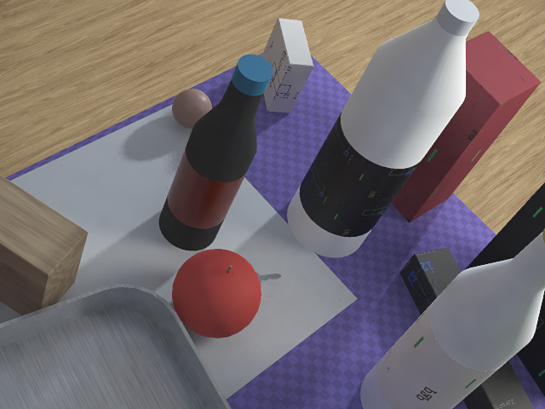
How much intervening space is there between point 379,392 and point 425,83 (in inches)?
11.05

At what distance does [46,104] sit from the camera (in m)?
2.153

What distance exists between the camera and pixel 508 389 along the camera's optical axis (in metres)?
0.857

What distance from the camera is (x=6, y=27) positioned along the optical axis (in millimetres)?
2254

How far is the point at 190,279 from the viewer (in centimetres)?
78.7

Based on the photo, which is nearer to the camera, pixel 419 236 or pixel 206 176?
pixel 206 176

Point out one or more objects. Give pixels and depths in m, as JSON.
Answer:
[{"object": "bottle", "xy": [383, 132], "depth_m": 0.781}]

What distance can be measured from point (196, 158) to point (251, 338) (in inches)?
7.28

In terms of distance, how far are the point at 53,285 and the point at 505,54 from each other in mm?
489

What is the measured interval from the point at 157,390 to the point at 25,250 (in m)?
0.170

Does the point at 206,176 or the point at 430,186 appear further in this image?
the point at 430,186

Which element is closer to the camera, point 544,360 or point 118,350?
point 118,350

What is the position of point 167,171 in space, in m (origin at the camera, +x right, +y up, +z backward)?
(-0.109, 0.034, -0.929)

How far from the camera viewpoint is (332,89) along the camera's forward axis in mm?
1082

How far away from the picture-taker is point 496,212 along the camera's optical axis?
7.941 feet

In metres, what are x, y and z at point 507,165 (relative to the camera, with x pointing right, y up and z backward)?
(0.667, 0.110, -2.543)

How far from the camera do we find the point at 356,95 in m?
0.797

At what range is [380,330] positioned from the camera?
0.898 meters
